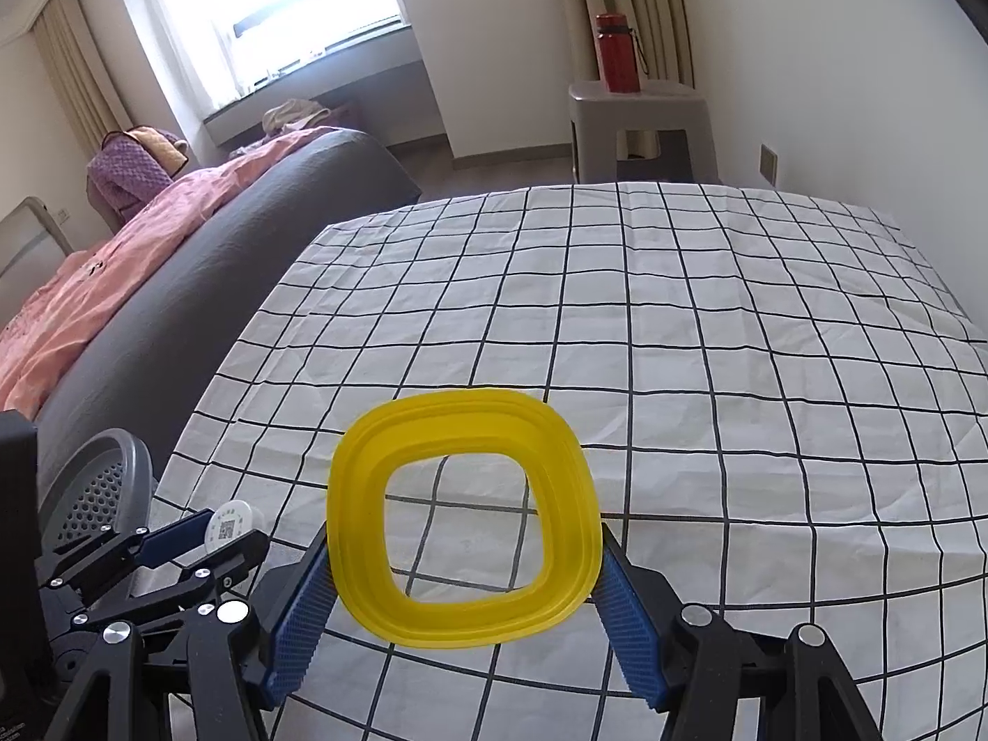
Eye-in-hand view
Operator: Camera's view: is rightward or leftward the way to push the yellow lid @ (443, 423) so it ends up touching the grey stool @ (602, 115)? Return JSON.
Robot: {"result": "rightward"}
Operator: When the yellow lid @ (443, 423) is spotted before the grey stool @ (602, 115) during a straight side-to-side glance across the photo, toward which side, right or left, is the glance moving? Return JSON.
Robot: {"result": "right"}
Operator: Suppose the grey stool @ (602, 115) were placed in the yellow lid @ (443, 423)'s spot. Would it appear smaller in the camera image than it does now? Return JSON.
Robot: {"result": "no"}
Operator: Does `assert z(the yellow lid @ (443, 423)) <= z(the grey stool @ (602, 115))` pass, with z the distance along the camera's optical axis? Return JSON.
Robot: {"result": "yes"}
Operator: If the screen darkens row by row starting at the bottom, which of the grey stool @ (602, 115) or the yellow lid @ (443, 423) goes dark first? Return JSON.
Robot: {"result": "the yellow lid"}
